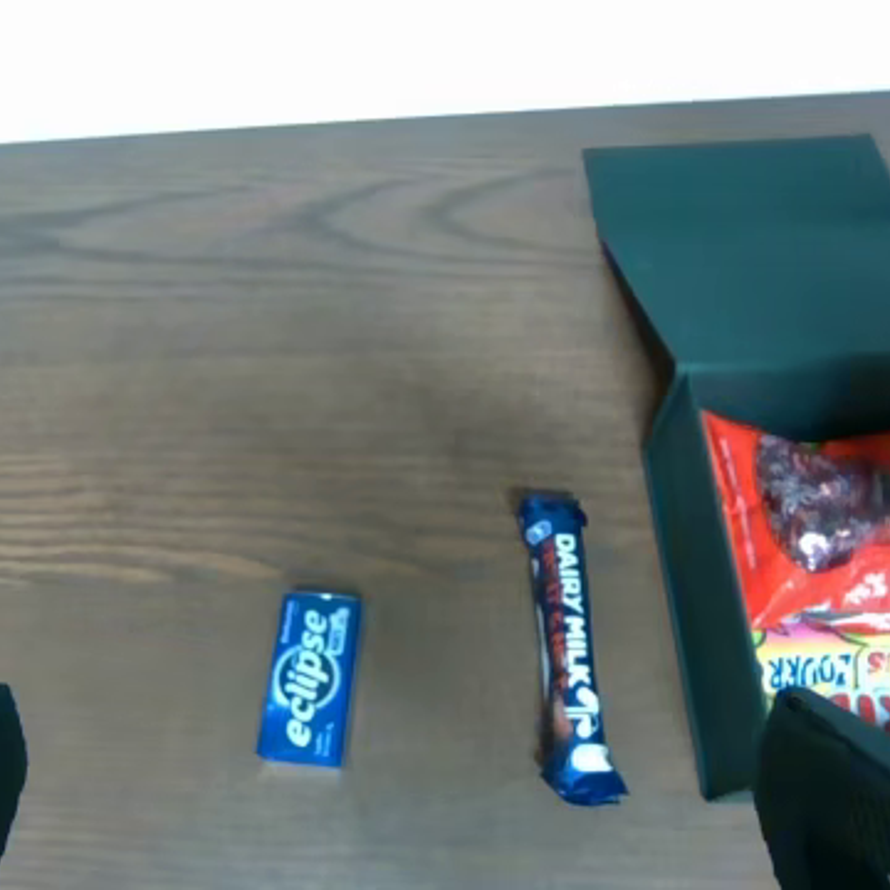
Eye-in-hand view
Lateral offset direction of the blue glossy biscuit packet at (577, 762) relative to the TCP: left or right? Right.
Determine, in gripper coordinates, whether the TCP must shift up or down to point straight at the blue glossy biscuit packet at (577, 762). Down.
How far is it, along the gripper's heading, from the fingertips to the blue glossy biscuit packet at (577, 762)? ~7.1in.
